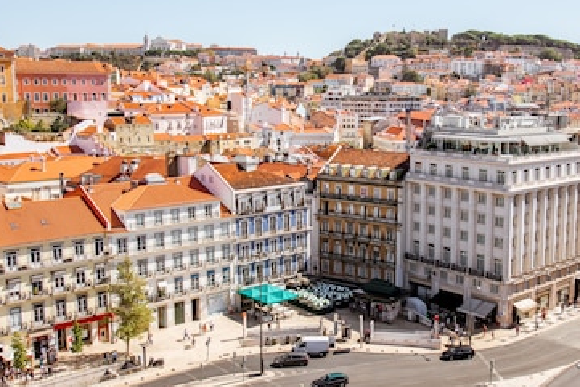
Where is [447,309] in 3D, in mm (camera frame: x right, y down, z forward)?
(15352, 11306, 69071)

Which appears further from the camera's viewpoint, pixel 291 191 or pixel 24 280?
pixel 291 191

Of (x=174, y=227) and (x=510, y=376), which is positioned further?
(x=174, y=227)

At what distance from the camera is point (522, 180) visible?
6566 centimetres

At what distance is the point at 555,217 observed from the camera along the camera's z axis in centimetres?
6993

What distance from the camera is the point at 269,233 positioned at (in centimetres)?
7367

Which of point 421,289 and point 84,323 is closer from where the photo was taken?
point 84,323

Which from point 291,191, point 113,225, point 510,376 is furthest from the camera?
point 291,191

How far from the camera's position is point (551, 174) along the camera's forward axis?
69.0m

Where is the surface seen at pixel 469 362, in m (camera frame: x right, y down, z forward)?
(14.53, 13.65, 57.15)

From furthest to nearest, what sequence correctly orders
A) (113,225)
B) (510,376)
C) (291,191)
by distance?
(291,191), (113,225), (510,376)

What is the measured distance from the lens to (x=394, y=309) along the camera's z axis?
68.4 metres

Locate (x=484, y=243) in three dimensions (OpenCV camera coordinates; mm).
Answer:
(18454, 4767, 66809)

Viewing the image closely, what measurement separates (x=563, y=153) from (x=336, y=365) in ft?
106

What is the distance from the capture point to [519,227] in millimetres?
65693

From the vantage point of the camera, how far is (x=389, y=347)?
201ft

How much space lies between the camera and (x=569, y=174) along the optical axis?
7135 centimetres

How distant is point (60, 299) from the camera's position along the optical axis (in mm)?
60233

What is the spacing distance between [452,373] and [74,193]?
40942mm

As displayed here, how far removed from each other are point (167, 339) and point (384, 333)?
18.8 m

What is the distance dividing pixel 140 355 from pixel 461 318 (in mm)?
29323

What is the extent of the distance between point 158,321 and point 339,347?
1680 cm

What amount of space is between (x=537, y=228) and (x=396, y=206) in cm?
1451
